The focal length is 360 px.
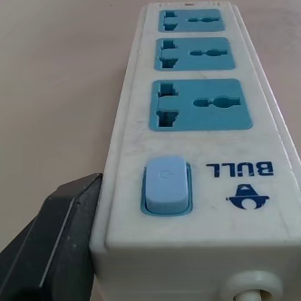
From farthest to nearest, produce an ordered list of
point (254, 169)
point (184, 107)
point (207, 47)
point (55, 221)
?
point (207, 47)
point (184, 107)
point (254, 169)
point (55, 221)

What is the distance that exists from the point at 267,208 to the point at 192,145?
3.0cm

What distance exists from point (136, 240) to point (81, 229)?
12 mm

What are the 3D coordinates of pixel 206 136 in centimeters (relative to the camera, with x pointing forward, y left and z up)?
(10.7, -1.7, 0.4)

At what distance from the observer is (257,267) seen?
0.266ft

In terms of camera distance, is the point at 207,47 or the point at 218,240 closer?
the point at 218,240

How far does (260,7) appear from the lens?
0.28 meters

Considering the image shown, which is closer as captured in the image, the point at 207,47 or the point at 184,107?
the point at 184,107

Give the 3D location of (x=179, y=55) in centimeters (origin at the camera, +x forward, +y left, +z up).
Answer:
(15.4, -1.2, 4.0)

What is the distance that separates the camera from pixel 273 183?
9.1 centimetres

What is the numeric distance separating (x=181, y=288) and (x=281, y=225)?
2.9cm

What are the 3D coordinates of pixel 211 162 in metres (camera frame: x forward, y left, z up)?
(0.098, -0.017, -0.003)

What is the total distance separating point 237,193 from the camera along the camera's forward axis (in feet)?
0.29

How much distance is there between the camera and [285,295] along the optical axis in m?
0.09

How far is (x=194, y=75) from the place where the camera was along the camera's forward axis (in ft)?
0.46

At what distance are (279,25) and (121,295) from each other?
9.12 inches

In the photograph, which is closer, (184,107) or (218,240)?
(218,240)

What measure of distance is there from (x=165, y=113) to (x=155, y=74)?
0.03m

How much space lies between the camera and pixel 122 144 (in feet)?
0.36

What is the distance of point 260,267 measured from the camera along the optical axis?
0.08 m

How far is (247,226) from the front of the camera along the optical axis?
0.08 metres

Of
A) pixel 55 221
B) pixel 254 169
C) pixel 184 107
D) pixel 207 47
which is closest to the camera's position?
pixel 55 221

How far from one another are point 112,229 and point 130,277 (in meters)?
0.01
